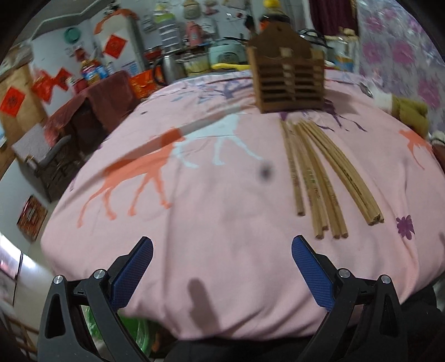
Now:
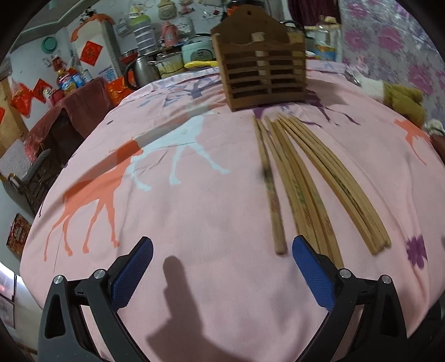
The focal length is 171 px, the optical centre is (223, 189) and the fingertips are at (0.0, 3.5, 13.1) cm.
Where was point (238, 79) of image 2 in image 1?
[268, 86]
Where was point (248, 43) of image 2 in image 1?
[278, 56]
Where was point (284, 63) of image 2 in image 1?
[306, 76]
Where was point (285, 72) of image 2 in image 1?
[306, 83]
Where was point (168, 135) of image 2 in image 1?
[207, 127]
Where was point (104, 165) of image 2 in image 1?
[147, 147]
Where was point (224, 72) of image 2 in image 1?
[258, 80]
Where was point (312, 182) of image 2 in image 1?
[325, 171]
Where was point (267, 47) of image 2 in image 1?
[293, 62]
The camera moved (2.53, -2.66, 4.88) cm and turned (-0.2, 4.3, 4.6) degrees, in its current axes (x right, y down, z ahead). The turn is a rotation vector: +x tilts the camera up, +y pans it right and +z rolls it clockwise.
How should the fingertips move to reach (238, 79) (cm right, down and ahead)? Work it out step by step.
Match in image 1: (268, 86)
Lens distortion: too large to triangulate
Estimated depth: about 22.0 cm
Right of the camera: about 2.2 cm
Down from the camera: about -16.7 cm
From the fingertips = (right, down, depth) - fingertips = (2.2, -16.7, 22.0) - (0.0, 3.5, 13.1) = (2.2, -20.2, 8.9) cm
Between the fingers? no
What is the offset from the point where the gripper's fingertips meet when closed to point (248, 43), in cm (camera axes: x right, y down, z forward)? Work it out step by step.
Match in image 1: (278, 56)
Lens distortion: large, but it mostly cancels out here
With the camera's turn undone = (278, 56) rotated by (0.2, -4.3, -4.6) degrees = (254, 54)
Disparity in y = 54 - 43 = 11 px
Pixels from centre = 54 - 189 = -135 px
Depth = (focal length * move down - pixels from centre * move ahead) / disparity = (171 * (-2.66) - (-135) * 4.88) / 11 = (-454.86 - (-658.8)) / 11 = 203.94 / 11 = 18.5 cm
Right of the camera: about 3.7 cm
Down from the camera: about -22.0 cm
From the fingertips = (right, down, depth) - fingertips = (3.7, -22.0, 18.5) - (0.0, 3.5, 13.1) = (3.7, -25.5, 5.4) cm
Between the fingers? no
